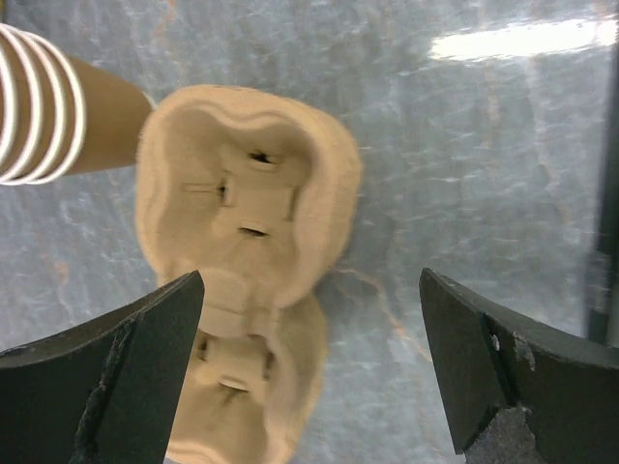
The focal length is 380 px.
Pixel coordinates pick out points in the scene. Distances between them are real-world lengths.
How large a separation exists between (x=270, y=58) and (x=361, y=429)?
29.6cm

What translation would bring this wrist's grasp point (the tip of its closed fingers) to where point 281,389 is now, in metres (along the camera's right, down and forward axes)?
(-0.016, 0.064, 0.052)

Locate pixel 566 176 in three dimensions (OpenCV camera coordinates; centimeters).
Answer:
(15.9, -3.6, 23.8)

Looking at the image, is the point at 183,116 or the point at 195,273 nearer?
the point at 195,273

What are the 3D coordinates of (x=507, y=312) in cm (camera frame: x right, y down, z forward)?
(5.1, 2.1, 10.0)

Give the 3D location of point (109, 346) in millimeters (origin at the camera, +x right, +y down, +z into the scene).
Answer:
(-45, 25, 82)

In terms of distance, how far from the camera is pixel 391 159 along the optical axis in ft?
0.866

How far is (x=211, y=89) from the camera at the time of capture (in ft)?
0.605

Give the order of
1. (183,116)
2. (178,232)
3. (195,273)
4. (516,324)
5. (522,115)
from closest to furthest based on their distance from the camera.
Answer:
1. (516,324)
2. (195,273)
3. (183,116)
4. (178,232)
5. (522,115)

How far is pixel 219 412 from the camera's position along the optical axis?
226 mm

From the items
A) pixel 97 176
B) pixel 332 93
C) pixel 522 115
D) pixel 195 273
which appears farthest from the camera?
pixel 97 176

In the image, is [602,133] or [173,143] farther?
[602,133]

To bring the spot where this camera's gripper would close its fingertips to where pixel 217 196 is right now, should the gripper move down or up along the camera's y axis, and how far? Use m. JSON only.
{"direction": "up", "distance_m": 0.041}

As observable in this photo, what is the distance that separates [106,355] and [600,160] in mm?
277

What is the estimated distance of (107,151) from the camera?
10.00 inches

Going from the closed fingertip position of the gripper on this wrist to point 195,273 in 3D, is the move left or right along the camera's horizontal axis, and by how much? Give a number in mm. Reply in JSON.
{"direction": "left", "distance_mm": 43}

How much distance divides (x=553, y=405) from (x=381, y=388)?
0.802 ft

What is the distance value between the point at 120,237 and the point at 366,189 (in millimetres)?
221

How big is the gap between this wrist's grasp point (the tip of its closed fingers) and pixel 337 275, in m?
0.141

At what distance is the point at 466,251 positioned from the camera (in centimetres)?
26.1

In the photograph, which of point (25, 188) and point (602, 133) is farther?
point (25, 188)

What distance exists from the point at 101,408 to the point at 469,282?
240 millimetres

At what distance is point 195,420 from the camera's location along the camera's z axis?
0.720 feet

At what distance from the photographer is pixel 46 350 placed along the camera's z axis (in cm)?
7.5

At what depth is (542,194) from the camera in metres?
0.243

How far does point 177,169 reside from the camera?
202 millimetres

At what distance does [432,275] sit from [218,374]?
0.161m
